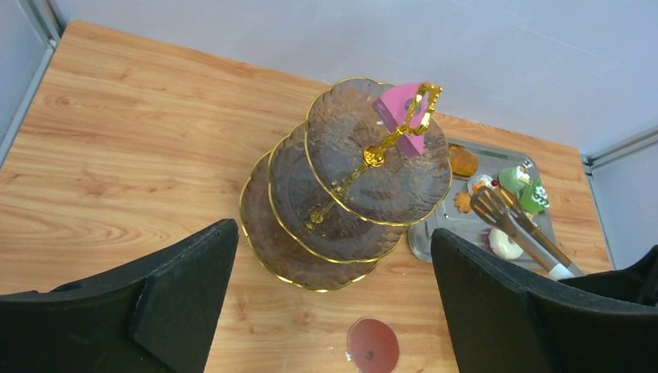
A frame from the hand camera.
Find which of the spot at pixel (1,251) and the green cake located at (534,201) lies farther from the camera.
The green cake located at (534,201)
Find which of the spot at pixel (71,43) and the spot at pixel (388,128) lies farther from the camera.
The spot at pixel (71,43)
Find which of the spot at pixel (119,78) and the spot at pixel (564,329) lies farther from the camera.
The spot at pixel (119,78)
Find which of the spot at pixel (301,156) and the spot at pixel (316,51) lies farther from the camera.
The spot at pixel (316,51)
Compute the norm of the vector from the spot at pixel (301,156) to the green cake located at (534,201). Roughly is fine. Spell it out.
Fifty-two centimetres
